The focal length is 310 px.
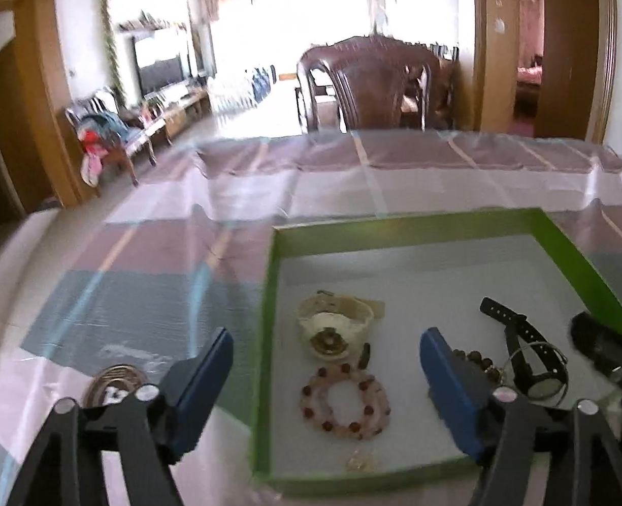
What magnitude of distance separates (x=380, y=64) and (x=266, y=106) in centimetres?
391.3

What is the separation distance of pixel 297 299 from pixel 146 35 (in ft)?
15.37

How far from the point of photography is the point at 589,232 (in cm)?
31.9

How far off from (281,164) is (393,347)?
424 mm

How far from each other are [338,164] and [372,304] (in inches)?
13.74

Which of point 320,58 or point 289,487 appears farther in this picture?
point 320,58

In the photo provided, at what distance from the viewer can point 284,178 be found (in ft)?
1.72

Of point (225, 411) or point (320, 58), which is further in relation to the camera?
point (320, 58)

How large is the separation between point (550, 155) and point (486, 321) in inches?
22.70

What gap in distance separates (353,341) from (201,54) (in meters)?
6.07

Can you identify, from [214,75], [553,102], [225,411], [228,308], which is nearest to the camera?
[225,411]

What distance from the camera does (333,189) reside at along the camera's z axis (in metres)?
0.47

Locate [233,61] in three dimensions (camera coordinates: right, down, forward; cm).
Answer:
(-145.4, -348.1, 483.8)

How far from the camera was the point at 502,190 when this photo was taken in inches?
17.22

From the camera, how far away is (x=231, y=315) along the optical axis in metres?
0.30

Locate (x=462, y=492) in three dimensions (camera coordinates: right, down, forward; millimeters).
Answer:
(98, 161, 145)

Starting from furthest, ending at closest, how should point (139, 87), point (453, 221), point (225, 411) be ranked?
point (139, 87), point (453, 221), point (225, 411)

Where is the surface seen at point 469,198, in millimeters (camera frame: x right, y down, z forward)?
(239, -82, 425)

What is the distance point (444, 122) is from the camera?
235.6 cm

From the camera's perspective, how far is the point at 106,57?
2523mm

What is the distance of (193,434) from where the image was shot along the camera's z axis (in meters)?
0.07

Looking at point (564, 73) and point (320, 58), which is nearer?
point (320, 58)

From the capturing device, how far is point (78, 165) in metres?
2.38
